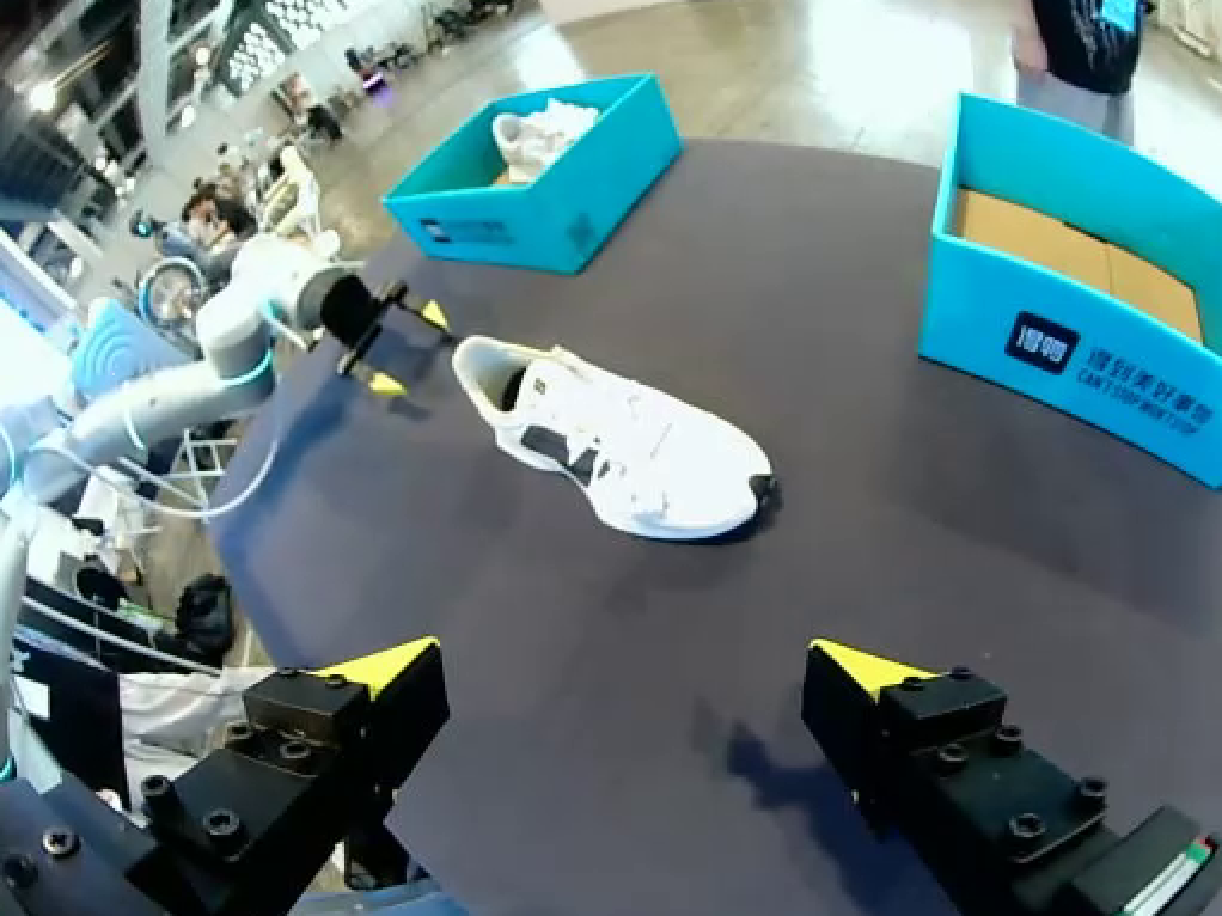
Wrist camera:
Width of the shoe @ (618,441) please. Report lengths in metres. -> 0.102 metres
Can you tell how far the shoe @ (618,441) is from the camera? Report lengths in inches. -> 14.9 inches
